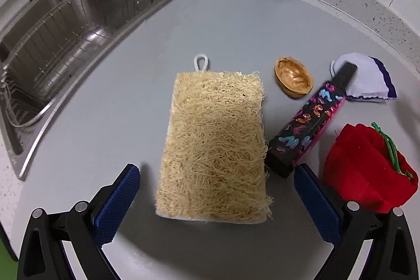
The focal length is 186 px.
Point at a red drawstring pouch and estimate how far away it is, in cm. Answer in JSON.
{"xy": [369, 170], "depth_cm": 7.6}
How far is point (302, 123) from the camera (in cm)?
11.3
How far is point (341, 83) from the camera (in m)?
0.127
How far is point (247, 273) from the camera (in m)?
0.086
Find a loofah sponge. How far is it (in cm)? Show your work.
Pixel: (215, 146)
Opposite edges: (165, 142), (266, 148)
Apparent span = sqrt((266 - 165)^2 + (148 - 142)^2) = 101 px
True span ≈ 6.2 cm
Depth = focal length * true span / apparent span = 186 * 6.2 / 101 = 11.4 cm
